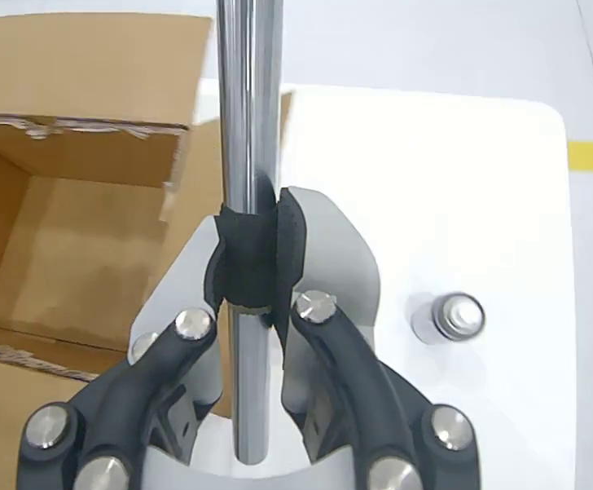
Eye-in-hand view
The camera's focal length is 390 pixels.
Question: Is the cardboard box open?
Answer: Yes, it's open.

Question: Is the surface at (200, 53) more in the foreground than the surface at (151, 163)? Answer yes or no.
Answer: yes

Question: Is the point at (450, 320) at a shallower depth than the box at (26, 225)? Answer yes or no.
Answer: yes

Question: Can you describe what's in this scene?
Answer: A two-fingered gripper holds a shiny metal rod with a black band around it above a white table. An open cardboard box sits on the left, and a small silvery cylindrical object stands on the right. A pale floor with a bit of yellow marking shows beyond the table.

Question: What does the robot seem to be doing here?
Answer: Gripping a metal rod, perhaps to move it.

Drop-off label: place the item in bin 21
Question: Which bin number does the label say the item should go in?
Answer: The label says it should go in bin 21.

